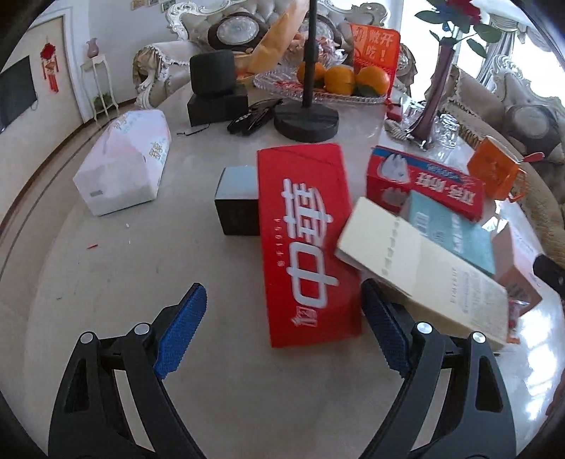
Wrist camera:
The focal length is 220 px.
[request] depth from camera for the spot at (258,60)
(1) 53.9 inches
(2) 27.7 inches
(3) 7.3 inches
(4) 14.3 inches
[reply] (4) 14.3 inches
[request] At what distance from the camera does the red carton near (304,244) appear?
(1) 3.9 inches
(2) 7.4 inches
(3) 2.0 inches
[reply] (1) 3.9 inches
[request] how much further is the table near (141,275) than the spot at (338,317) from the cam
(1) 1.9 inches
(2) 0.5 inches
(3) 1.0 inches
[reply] (1) 1.9 inches
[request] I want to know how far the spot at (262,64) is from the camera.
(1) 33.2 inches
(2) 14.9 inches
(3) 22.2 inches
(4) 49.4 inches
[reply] (2) 14.9 inches
